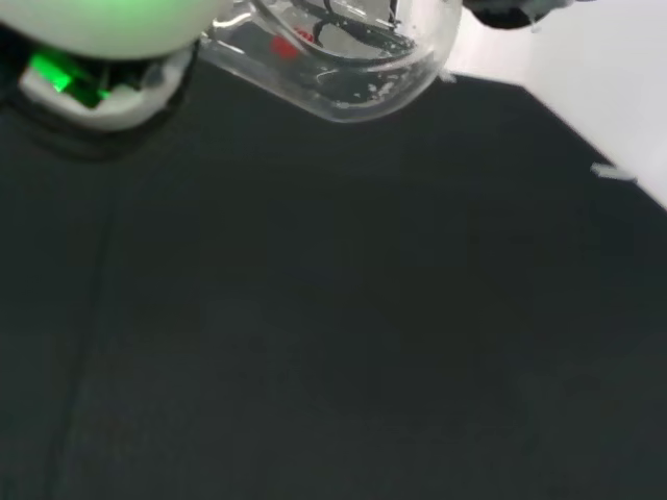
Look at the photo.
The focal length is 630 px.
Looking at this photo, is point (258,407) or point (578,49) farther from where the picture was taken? point (578,49)
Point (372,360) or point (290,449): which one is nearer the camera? point (290,449)
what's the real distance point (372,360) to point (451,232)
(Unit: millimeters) 167
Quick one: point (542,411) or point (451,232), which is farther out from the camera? point (451,232)
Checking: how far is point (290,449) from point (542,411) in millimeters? 138
